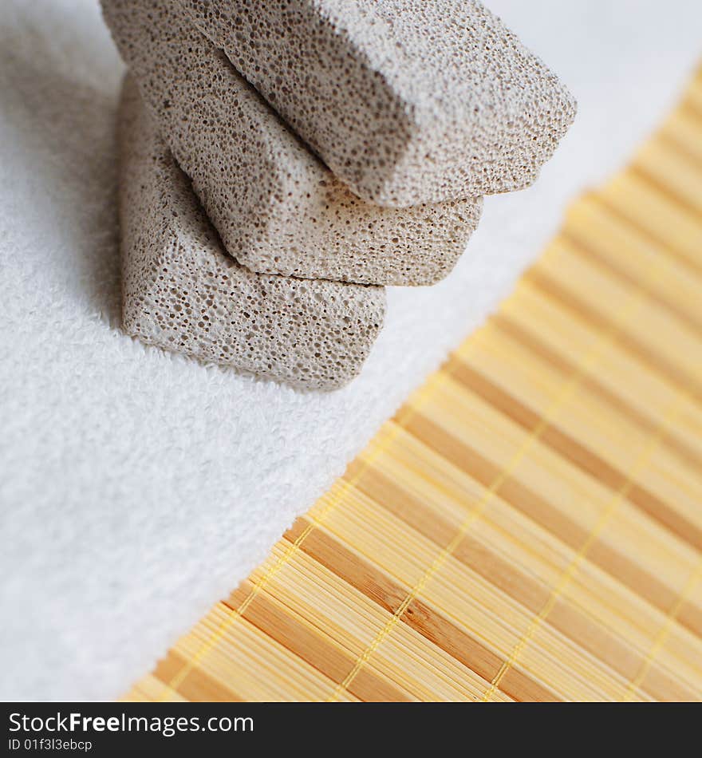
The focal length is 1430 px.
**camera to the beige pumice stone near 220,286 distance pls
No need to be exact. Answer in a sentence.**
Its depth is about 10 inches.

